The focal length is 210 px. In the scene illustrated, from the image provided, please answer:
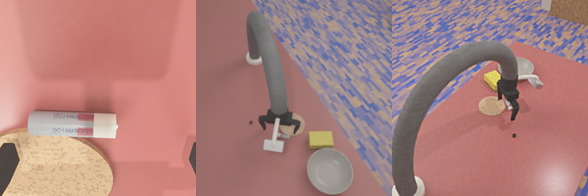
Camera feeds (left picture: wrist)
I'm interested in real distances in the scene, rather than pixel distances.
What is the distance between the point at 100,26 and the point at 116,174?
113 millimetres

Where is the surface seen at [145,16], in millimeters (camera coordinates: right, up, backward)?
(22, 38, -97)

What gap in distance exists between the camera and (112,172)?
6.28 inches

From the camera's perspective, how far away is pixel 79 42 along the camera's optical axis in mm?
105

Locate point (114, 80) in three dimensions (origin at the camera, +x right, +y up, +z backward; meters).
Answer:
(0.009, 0.010, -0.116)

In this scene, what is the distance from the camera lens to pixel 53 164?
152 mm

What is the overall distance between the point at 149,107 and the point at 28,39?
77mm

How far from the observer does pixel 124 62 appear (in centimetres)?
11.0

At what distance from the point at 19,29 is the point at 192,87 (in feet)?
0.315

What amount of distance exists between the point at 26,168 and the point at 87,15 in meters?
0.117

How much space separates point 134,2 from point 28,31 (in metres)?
0.051

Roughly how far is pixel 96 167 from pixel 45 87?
0.072m

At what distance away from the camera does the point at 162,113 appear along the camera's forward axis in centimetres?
12.9

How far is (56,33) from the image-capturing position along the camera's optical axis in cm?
10.2

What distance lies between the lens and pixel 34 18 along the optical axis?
9.9 centimetres

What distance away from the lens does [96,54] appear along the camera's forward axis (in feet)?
0.353

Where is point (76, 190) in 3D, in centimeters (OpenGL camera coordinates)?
(-1.7, -7.5, -17.0)

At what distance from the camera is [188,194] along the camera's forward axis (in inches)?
6.95
